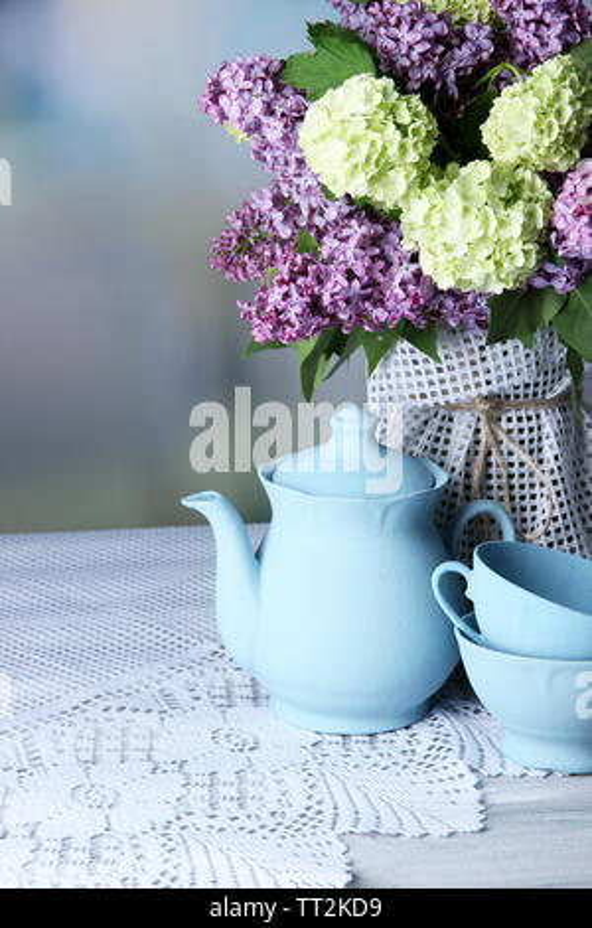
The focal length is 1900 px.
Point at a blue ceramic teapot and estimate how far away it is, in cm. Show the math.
Location: (342, 583)
Edge pixels: (342, 733), (350, 405)
Span in the image = √((350 − 342)² + (733 − 405)²) = 328 px
True span ≈ 17.5 cm
Depth = focal length × true span ÷ span in the image = 1900 × 17.5 ÷ 328 = 101.4 cm
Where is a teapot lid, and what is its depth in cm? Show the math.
Location: (354, 463)
Edge pixels: (281, 461), (433, 472)
Span in the image = √((433 − 281)² + (472 − 461)²) = 152 px
True span ≈ 8.2 cm
Depth = focal length × true span ÷ span in the image = 1900 × 8.2 ÷ 152 = 102.5 cm
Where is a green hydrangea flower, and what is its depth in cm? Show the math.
Location: (480, 226)
Edge pixels: (407, 247), (551, 204)
Span in the image = √((551 − 407)² + (247 − 204)²) = 150 px
True span ≈ 7.5 cm
Depth = focal length × true span ÷ span in the image = 1900 × 7.5 ÷ 150 = 95.0 cm
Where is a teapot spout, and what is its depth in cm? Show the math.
Location: (231, 575)
Edge pixels: (218, 494), (249, 668)
Span in the image = √((249 − 218)² + (668 − 494)²) = 177 px
True span ≈ 9.7 cm
Depth = focal length × true span ÷ span in the image = 1900 × 9.7 ÷ 177 = 104.1 cm
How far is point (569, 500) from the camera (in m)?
1.084
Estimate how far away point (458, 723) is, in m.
1.036
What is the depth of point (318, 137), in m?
0.952
